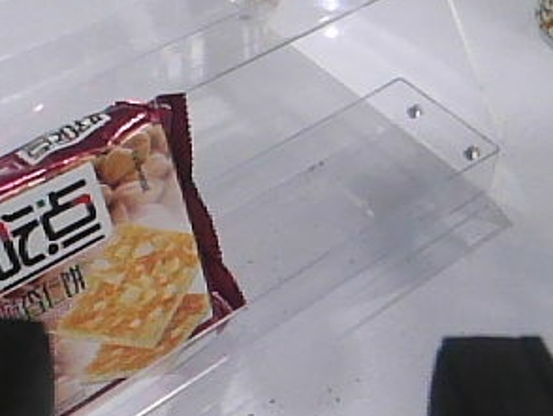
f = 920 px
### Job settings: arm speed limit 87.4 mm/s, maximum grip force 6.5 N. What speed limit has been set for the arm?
The arm speed limit is 87.4 mm/s.

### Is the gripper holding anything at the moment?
No, there is nothing held between the two dark fingers.

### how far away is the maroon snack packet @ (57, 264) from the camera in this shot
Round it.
about 0.36 m

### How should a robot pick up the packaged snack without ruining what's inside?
Grip gently, avoid crushing it

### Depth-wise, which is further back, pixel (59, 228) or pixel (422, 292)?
pixel (422, 292)

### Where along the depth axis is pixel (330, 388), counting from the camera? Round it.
about 0.44 m

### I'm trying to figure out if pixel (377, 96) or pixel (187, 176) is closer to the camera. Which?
pixel (187, 176)

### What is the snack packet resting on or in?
The packet is lying in a clear plastic tray or holder.

